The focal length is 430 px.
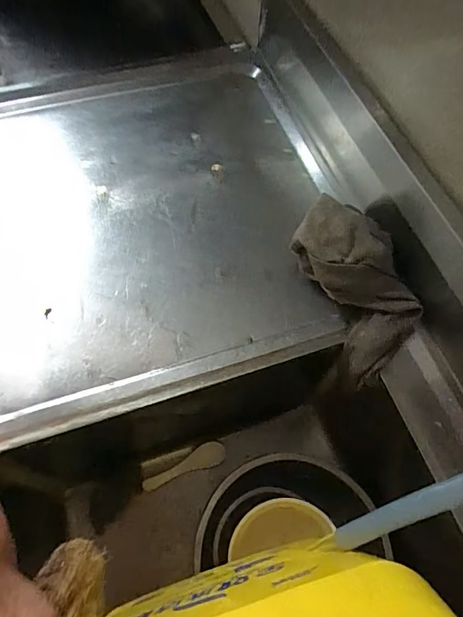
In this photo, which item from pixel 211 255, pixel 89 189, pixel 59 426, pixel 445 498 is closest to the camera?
pixel 445 498

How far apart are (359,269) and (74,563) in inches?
16.25

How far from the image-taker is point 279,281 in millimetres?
578

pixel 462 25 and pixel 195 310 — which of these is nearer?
pixel 195 310

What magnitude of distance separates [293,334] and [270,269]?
97 mm

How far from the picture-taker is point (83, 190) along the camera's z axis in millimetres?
664

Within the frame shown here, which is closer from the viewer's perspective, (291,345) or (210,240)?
(291,345)

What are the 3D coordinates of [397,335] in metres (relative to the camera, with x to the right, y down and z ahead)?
(0.201, 0.033, 0.528)

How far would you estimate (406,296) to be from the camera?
0.524m

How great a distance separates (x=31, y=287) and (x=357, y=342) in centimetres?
49.1

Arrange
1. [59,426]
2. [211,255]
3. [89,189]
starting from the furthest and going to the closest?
[89,189] → [211,255] → [59,426]

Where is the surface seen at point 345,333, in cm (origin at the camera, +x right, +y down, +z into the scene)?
(14.3, 3.1, 54.3)

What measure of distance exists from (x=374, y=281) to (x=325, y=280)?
5.8 centimetres

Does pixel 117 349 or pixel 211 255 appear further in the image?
pixel 211 255

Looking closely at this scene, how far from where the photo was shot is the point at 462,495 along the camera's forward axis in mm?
310

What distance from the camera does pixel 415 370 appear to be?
1.710 feet

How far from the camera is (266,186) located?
2.339ft

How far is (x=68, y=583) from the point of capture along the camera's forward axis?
29.4 cm

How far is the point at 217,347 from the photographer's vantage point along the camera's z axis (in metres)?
0.534

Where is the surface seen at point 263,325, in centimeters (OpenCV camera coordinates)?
(4.1, 2.1, 55.4)

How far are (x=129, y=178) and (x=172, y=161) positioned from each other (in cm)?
7.3

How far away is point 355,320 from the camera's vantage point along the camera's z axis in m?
0.542

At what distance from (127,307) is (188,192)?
21.1 centimetres
